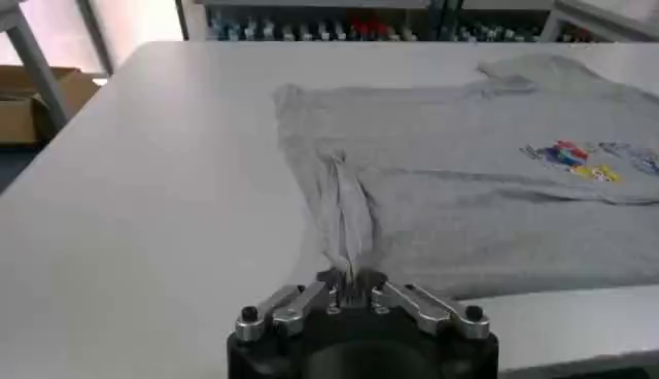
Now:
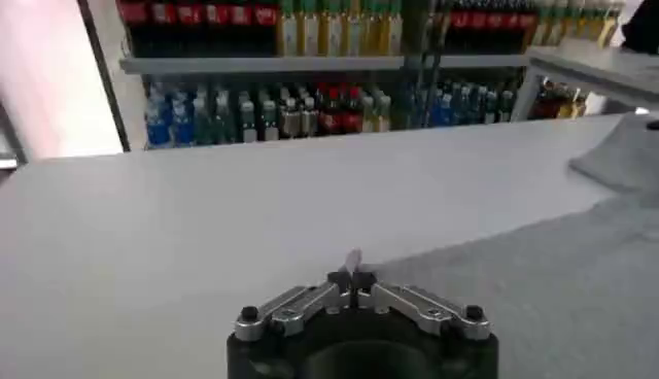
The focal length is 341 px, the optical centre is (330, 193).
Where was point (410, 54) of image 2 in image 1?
out of view
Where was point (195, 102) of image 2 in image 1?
[246, 31]
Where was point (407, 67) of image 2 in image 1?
[432, 7]
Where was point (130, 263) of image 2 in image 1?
[196, 82]
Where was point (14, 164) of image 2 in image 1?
[106, 81]
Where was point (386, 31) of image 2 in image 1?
out of view
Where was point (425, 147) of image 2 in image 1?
[385, 51]
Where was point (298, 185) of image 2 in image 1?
[290, 62]
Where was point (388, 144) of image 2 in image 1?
[360, 48]
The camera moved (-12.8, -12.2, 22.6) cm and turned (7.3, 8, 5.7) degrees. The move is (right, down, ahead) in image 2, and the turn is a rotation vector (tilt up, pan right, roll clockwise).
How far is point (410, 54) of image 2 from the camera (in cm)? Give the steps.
In image 1: out of view, so can't triangulate
Depth ≈ 115.8 cm
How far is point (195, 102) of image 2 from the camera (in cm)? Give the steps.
In image 1: (246, 31)
Lens distortion: small
Without the rotation = (246, 31) rotated by (-7.3, -8, -5.7) degrees = (185, 86)
Parallax in y = 86 - 102 = -16 px
Pixels from centre = 86 - 193 = -107 px
Depth = (focal length · move down - pixels from centre · move ahead) / parallax = (341 · (-12.2) - (-107) · 22.6) / (-16) = (-4160.2 - (-2418.2)) / (-16) = -1742 / (-16) = 108.9 cm
